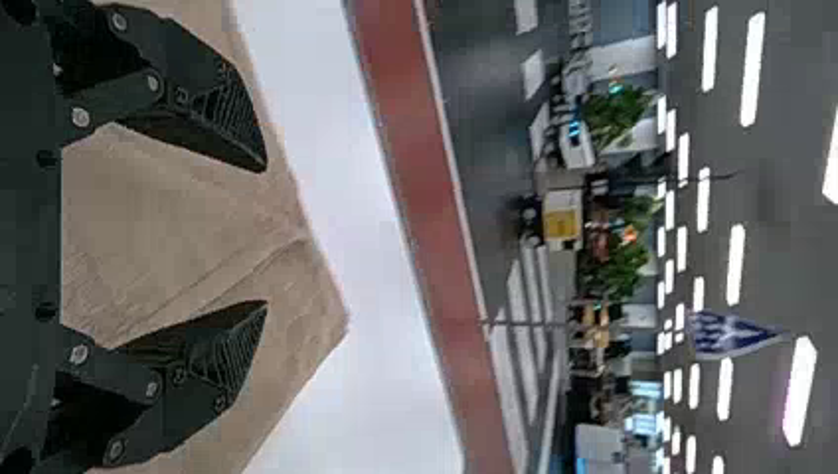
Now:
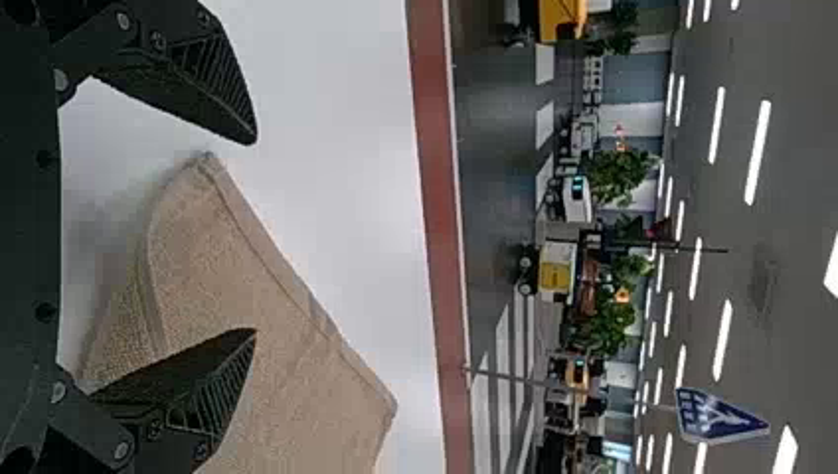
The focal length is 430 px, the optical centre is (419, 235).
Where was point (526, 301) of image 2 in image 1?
[535, 253]
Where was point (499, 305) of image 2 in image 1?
[507, 259]
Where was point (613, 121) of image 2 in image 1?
[605, 62]
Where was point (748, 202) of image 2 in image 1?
[744, 124]
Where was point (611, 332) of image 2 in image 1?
[626, 275]
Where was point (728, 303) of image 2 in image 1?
[739, 228]
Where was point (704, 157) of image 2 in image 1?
[698, 85]
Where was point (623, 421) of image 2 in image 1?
[648, 360]
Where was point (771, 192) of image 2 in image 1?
[766, 111]
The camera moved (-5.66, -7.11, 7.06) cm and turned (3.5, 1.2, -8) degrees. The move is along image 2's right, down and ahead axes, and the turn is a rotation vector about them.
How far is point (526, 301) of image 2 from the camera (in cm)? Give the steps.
Match in image 1: (535, 253)
Lens distortion: small
Corrected for the turn = (535, 253) rotated by (-3.5, -1.2, 8) degrees = (521, 295)
Shift in y = 295 - 301 = -6 px, too small to triangulate
Depth: about 617.2 cm
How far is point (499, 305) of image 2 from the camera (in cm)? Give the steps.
Match in image 1: (507, 259)
Lens distortion: small
Corrected for the turn = (507, 259) rotated by (-3.5, -1.2, 8) degrees = (492, 297)
Shift in y = 297 - 305 = -8 px, too small to triangulate
Depth: about 468.7 cm
